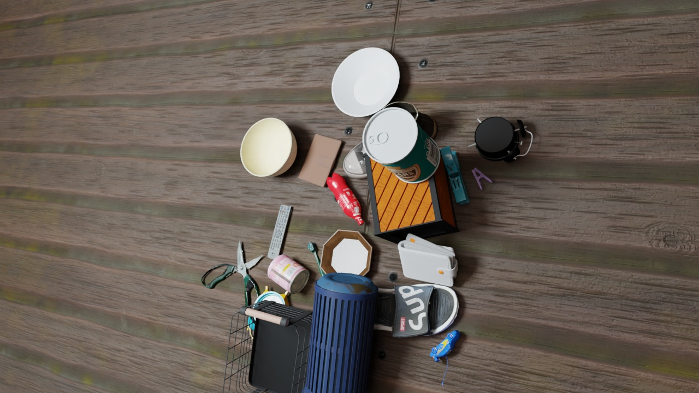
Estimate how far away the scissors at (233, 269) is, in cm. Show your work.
Edges: (212, 266), (259, 295)
True size across the view: about 13.8 cm
Size in pixels = sqrt((259 - 212)^2 + (295 - 266)^2) = 55 px
Focal length: about 500 px
Depth = focal length * true size / size in pixels = 500 * 13.8 / 55 = 125.5 cm
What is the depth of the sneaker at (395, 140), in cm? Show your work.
Edges: (368, 120), (437, 168)
True size across the view: about 18.6 cm
Size in pixels = sqrt((437 - 368)^2 + (168 - 120)^2) = 84 px
Depth = focal length * true size / size in pixels = 500 * 18.6 / 84 = 110.7 cm
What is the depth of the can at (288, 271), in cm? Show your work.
Edges: (270, 262), (305, 286)
True size across the view: about 9.8 cm
Size in pixels = sqrt((305 - 270)^2 + (286 - 262)^2) = 42 px
Depth = focal length * true size / size in pixels = 500 * 9.8 / 42 = 116.7 cm
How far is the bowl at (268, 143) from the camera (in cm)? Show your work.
Edges: (268, 117), (268, 176)
True size across the view: about 14.9 cm
Size in pixels = 176 - 117 = 59 px
Depth = focal length * true size / size in pixels = 500 * 14.9 / 59 = 126.3 cm
